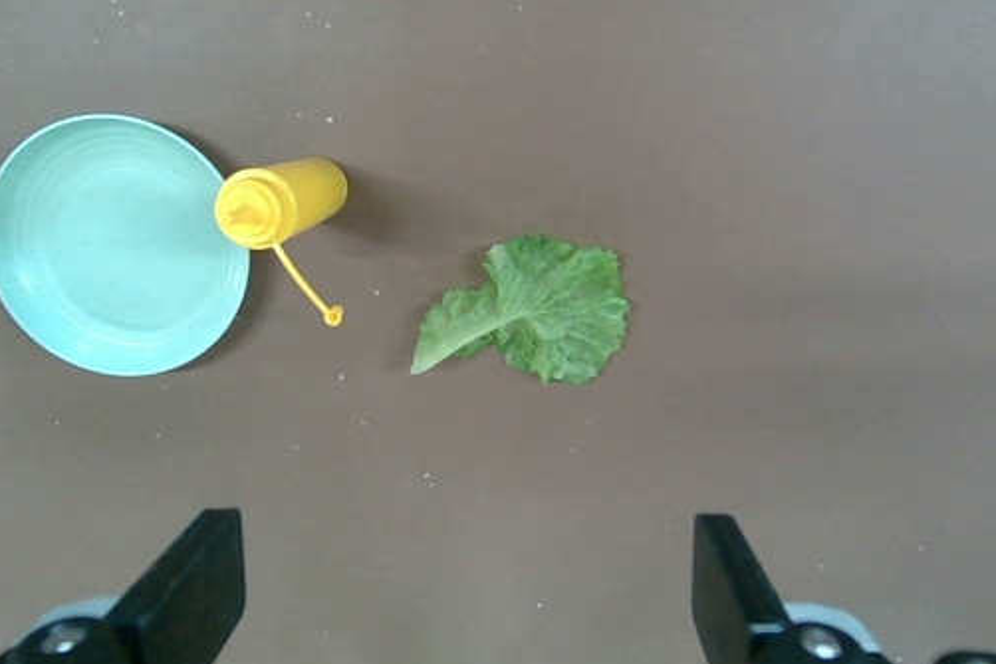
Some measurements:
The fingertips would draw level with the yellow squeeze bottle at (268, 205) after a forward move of 281 mm.
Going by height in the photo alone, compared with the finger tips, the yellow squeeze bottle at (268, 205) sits higher.
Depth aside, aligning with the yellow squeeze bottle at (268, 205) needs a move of 133 mm left and 55 mm up.
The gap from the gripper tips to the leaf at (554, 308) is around 420 mm.
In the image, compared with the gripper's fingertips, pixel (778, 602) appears lower.
